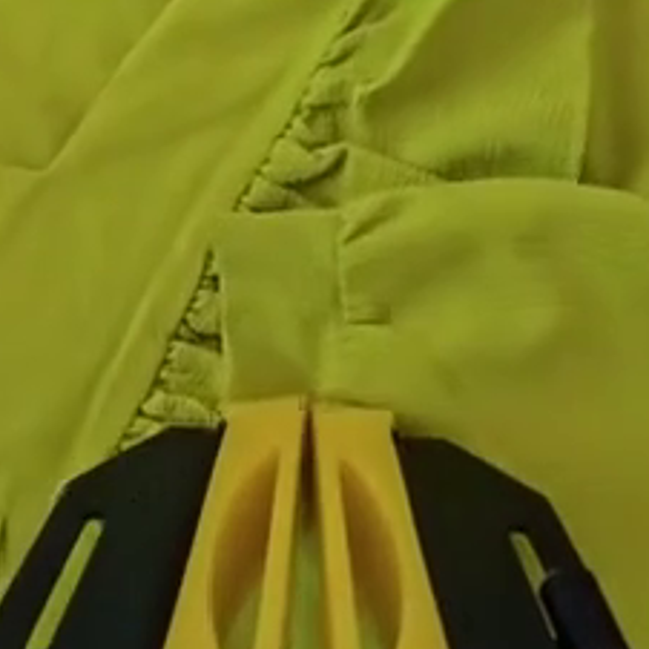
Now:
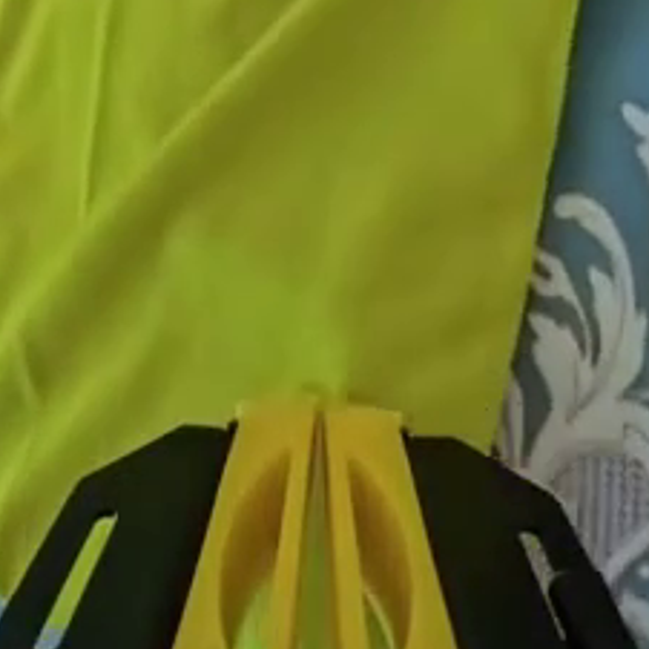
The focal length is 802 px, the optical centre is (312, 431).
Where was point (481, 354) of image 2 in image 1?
out of view
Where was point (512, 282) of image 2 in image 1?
out of view
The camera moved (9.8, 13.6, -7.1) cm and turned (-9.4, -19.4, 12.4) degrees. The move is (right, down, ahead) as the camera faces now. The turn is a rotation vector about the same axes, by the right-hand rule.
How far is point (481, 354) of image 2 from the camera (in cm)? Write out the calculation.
Match in image 1: out of view, so can't triangulate
Estimated depth ≈ 20.6 cm
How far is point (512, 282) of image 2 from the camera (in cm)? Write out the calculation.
Match in image 1: out of view, so can't triangulate
Estimated depth ≈ 20.2 cm
